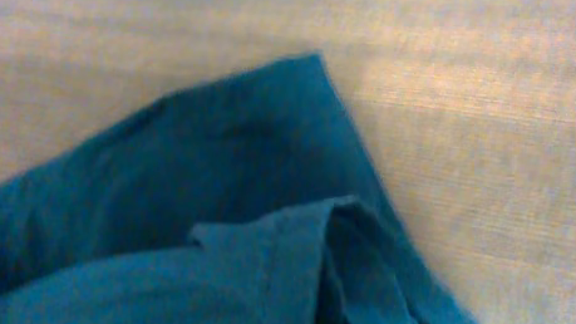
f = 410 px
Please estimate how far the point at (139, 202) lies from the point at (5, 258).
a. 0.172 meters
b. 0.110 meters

b

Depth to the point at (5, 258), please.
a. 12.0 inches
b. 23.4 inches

a

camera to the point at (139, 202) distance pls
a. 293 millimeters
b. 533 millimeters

a

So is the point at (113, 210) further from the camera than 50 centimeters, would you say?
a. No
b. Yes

a

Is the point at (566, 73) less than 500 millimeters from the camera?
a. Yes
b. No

a

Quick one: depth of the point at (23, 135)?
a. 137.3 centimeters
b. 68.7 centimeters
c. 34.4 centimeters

c

